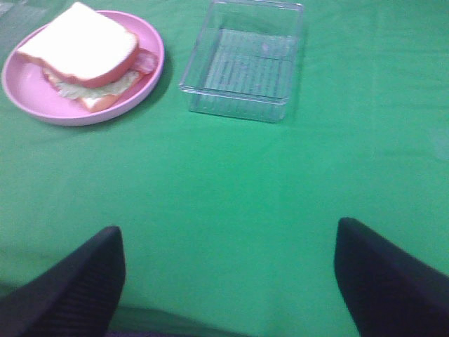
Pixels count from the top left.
jaw tip to the plate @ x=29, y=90 distance: 45 cm
required lateral move for the bread @ x=86, y=48: Left
TCP approach distance the bread @ x=86, y=48: 37 cm
the bread @ x=86, y=48 vertical alignment error from the tool axis, hand camera: Up: 4 cm
